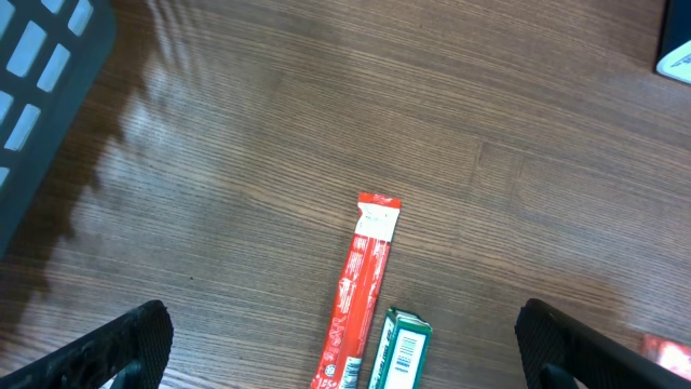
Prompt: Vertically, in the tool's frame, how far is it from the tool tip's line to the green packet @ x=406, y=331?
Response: Down 104 mm.

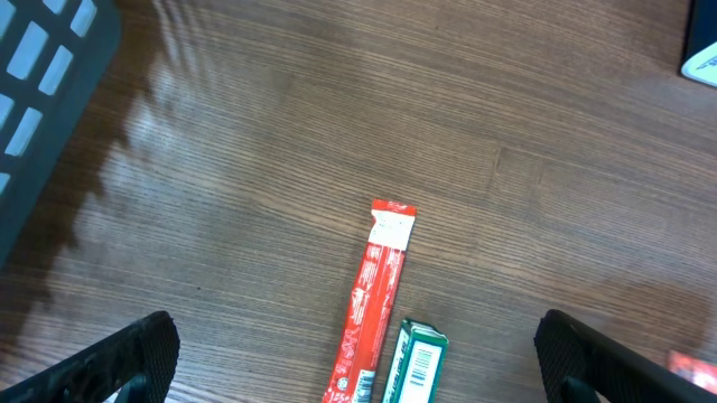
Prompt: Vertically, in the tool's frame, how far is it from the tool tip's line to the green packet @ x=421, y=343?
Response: Down 104 mm.

